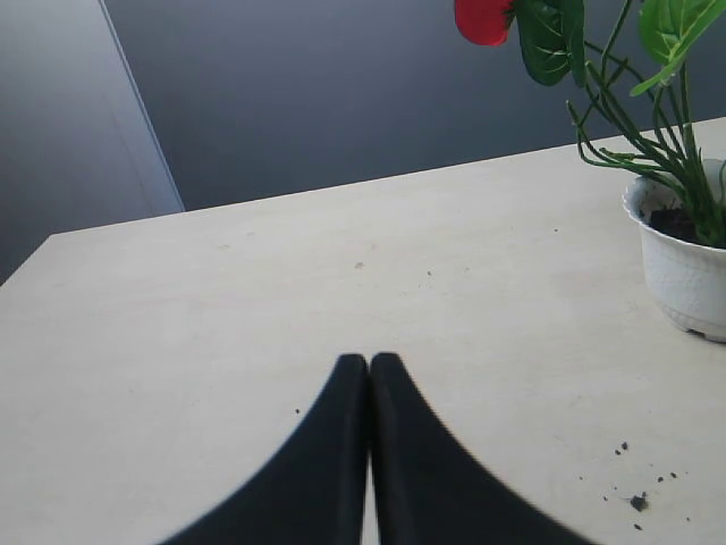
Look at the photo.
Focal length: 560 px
Taking 70 centimetres as the threshold, is the pot at (686, 274) beyond it from the camera? If something is missing from the image, reply "skip".
Answer: no
distance the spot at pixel (30, 394) and the spot at pixel (385, 416)
Round it.
Answer: 47 centimetres
If I'm looking through this camera, how far away is the spot at pixel (96, 290)? Round it.
Answer: 60 centimetres
